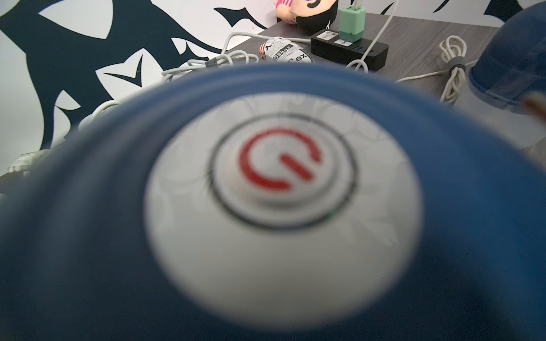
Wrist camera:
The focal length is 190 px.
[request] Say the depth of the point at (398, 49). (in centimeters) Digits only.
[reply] 38.4
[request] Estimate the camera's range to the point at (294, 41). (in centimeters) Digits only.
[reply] 48.0
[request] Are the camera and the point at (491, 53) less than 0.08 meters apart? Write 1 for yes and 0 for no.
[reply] 0
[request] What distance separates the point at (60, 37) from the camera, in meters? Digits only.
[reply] 0.346
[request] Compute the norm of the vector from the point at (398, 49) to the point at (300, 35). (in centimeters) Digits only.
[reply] 23.7
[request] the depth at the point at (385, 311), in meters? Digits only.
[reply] 0.081
